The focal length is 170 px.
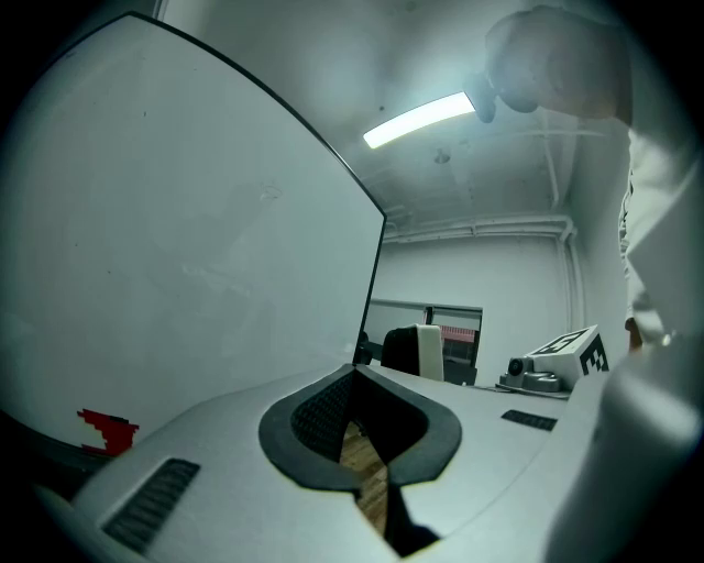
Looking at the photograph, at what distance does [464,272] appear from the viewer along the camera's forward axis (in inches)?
84.47

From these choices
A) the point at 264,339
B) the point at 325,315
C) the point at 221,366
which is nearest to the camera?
the point at 221,366

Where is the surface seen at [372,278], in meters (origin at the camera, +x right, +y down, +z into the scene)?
(0.078, -0.020, 0.637)

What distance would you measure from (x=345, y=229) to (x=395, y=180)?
2415mm

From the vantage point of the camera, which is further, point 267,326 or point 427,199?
point 427,199

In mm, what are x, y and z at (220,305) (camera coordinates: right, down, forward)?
(-239, 39, 255)

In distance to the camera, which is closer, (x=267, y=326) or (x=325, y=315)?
(x=267, y=326)

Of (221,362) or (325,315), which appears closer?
(221,362)

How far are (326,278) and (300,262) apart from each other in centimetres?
9.2

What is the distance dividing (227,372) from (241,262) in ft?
0.71

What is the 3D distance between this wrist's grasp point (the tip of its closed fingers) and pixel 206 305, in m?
0.29

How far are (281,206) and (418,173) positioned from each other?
2.53m

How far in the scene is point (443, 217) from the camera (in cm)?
255.3

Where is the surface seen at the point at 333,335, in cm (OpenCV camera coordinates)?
(-5.6, 15.8, 48.7)

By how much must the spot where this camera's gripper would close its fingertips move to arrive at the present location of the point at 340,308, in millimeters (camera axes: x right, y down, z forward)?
(-44, 23, 397)

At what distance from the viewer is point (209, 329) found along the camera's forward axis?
237 millimetres

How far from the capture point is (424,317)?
2.42 meters

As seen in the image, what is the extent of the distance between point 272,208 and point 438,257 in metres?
2.65

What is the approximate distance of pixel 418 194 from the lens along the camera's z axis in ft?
7.77

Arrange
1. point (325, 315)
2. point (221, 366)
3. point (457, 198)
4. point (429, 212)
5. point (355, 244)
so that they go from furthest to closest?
point (429, 212), point (457, 198), point (355, 244), point (325, 315), point (221, 366)

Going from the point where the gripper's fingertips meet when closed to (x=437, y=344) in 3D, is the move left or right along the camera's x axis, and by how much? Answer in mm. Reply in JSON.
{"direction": "right", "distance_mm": 48}

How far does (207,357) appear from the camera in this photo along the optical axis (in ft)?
0.75

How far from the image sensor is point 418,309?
2.51 m

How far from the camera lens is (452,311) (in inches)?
87.08

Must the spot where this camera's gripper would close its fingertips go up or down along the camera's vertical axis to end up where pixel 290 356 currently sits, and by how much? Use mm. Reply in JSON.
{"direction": "down", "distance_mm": 124}

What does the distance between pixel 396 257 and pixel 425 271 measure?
60.6 centimetres

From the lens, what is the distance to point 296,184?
0.36 metres
